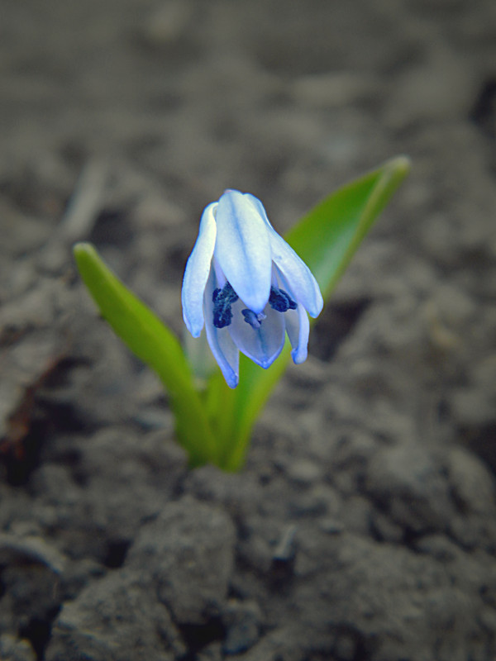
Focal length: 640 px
<question>Before I do anything, I need to know how wide the flower at x=246, y=287 is.</question>
<answer>13 mm</answer>
<question>How long would the blue-tinged petal at x=199, y=272 be if I held it up to a ruler?</question>
<answer>13 mm</answer>
